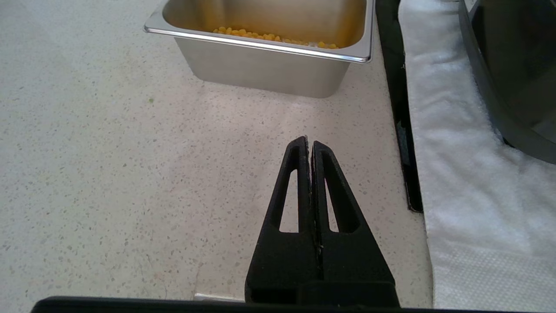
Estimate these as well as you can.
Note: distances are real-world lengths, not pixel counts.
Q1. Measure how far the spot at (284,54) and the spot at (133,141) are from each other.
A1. ~20.8 cm

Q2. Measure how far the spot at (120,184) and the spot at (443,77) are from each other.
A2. ~44.4 cm

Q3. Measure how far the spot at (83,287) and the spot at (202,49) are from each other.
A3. ~27.4 cm

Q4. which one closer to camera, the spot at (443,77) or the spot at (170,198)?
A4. Closer: the spot at (170,198)

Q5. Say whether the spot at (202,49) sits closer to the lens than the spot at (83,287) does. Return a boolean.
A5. false

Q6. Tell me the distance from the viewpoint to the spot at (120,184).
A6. The camera is 31.4 cm from the spot at (120,184).

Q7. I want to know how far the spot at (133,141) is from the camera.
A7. 34.4 cm.

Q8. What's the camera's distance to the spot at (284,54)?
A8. It's roughly 31.3 cm from the lens.

